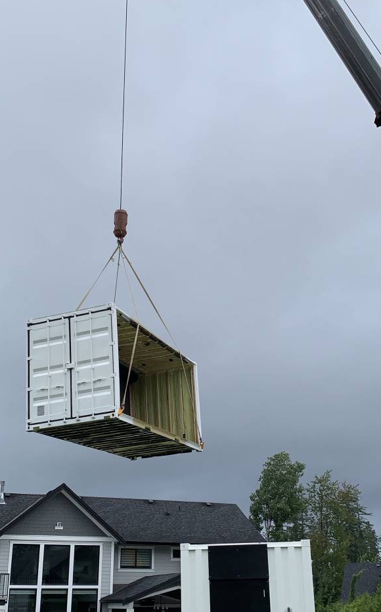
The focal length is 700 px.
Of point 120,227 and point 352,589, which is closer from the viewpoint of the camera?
point 120,227

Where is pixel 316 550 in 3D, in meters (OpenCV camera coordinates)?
(8.11, 15.69, 44.16)

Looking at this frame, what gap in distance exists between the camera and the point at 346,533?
52.3 meters

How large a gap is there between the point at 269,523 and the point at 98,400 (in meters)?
48.7

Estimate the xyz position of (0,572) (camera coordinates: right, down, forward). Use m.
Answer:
(-8.04, 11.29, 29.07)

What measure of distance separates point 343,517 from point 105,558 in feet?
80.8

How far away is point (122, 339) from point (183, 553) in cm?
416

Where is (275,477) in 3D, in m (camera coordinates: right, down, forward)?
(6.89, 13.88, 56.06)

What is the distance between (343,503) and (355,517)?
7.98 metres

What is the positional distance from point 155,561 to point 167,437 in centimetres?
2357

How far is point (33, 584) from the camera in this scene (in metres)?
29.4

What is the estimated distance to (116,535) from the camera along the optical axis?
31357 mm

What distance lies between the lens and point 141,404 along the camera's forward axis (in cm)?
1392

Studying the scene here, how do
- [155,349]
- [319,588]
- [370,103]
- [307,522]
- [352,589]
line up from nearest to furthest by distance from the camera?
[370,103], [155,349], [352,589], [319,588], [307,522]

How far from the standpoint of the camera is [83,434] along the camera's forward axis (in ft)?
38.4

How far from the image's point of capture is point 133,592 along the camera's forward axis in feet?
97.1

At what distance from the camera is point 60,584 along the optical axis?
2996 cm

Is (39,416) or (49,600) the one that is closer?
(39,416)

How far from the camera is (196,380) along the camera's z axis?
44.1ft

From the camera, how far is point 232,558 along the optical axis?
41.1 feet

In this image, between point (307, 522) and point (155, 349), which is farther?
point (307, 522)

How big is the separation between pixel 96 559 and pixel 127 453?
65.0 feet

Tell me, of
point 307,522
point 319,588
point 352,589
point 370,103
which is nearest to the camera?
point 370,103
